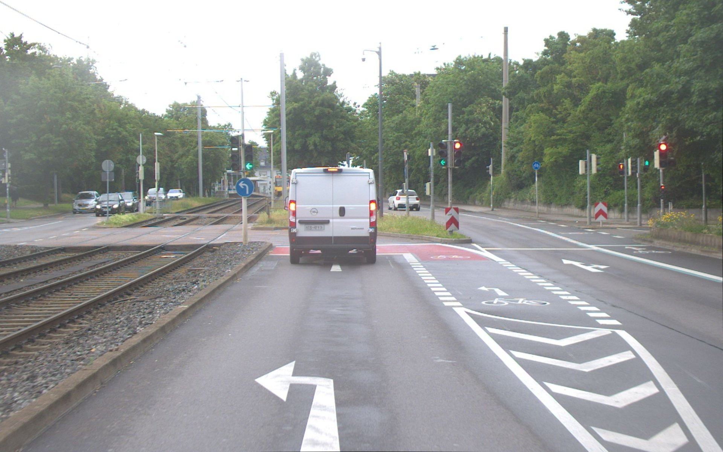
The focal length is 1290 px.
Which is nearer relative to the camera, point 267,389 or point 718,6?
point 267,389

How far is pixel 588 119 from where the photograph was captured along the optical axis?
231 ft

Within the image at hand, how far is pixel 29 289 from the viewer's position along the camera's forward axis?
80.0 ft

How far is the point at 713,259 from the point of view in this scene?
30972mm

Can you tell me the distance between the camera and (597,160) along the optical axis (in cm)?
5647

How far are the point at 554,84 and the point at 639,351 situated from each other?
64.8 m

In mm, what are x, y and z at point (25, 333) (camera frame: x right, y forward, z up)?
(-4374, 16935, -1456)

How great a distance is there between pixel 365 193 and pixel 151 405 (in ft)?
64.1

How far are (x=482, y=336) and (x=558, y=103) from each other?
58.3 metres

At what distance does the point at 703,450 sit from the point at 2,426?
4.35 m

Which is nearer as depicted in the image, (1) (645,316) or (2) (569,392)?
(2) (569,392)

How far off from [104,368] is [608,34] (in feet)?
226

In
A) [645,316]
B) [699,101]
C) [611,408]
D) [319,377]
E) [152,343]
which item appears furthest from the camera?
[699,101]

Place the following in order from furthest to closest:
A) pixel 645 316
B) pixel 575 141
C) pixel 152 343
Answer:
pixel 575 141, pixel 645 316, pixel 152 343

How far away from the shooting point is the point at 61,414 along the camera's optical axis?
8.79 m

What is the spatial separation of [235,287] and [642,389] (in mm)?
12325

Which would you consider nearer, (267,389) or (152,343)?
(267,389)

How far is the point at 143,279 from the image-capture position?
28030 millimetres

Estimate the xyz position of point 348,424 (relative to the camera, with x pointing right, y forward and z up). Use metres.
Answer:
(-0.07, 8.76, -1.37)

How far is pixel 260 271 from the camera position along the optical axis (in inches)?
1062

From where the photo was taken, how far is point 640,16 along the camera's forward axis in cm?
4370

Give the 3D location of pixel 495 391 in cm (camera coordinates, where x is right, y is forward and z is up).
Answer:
(109, 1034, -136)

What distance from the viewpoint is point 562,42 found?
75744 mm
